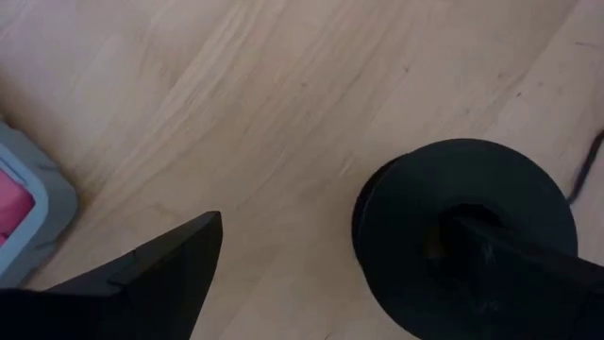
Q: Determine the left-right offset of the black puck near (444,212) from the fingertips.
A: 0.037 meters to the right
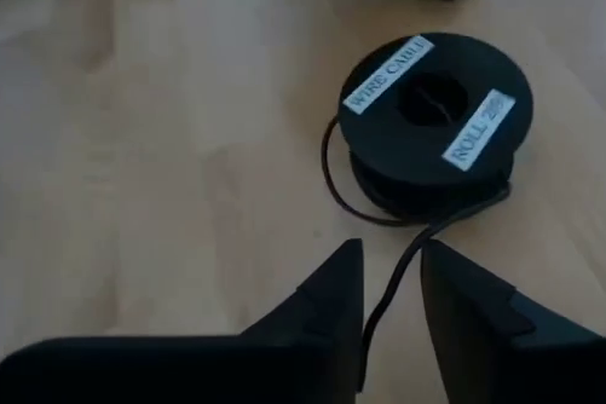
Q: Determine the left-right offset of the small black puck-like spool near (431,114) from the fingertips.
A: 0.016 meters to the right
